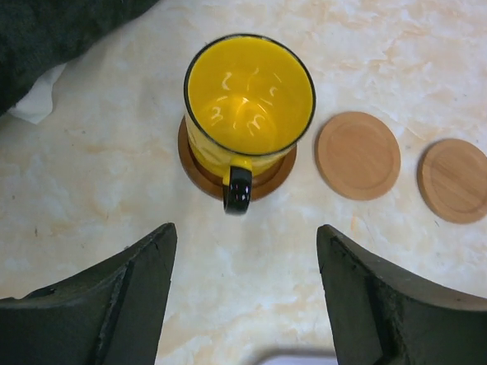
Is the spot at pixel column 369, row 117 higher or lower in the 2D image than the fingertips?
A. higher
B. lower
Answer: A.
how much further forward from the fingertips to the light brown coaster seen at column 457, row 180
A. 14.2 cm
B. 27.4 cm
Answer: A.
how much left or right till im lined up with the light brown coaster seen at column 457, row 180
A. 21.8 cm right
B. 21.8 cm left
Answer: A.
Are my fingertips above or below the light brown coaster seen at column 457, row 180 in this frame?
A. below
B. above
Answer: A.
